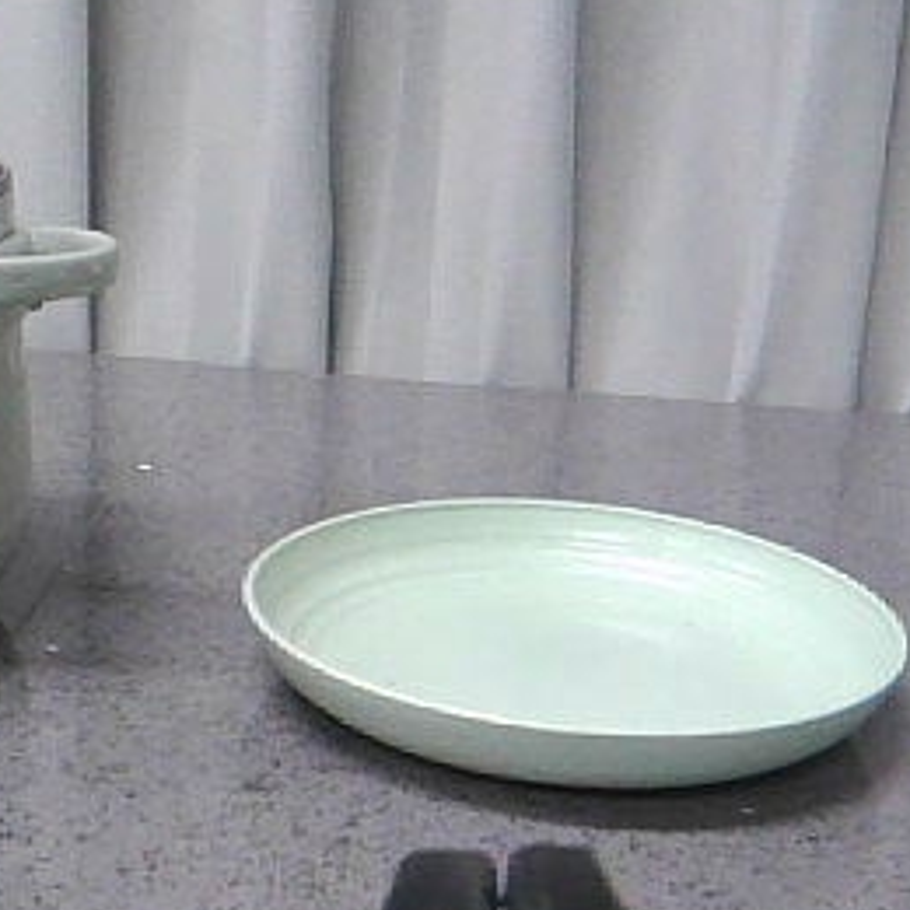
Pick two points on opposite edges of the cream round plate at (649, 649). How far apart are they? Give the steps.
True size: about 18.8 cm
Edges: (254, 619), (900, 668)
Size in the image = sqrt((900 - 254)^2 + (668 - 619)^2) = 648 px
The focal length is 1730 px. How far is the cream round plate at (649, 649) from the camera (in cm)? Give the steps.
Distance = focal length * true size / size in the image = 1730 * 18.8 / 648 = 50.2 cm
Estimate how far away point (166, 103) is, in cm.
88.7
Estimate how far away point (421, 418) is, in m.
0.85
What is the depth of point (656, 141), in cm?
90.0
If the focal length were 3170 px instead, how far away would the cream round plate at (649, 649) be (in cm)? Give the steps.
Distance = focal length * true size / size in the image = 3170 * 18.8 / 648 = 92.0 cm
